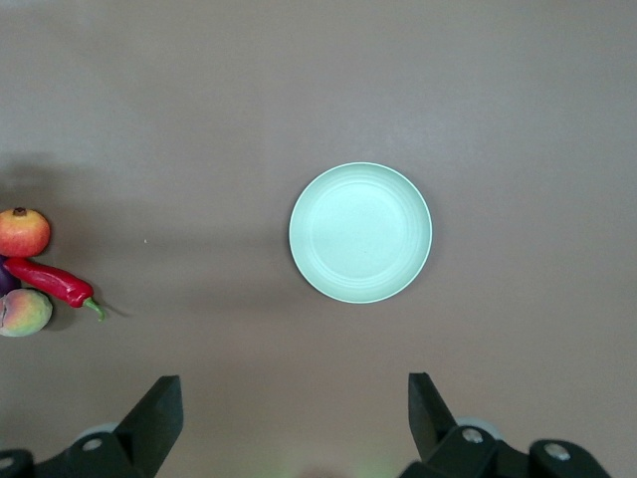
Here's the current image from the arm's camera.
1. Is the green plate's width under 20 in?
Yes.
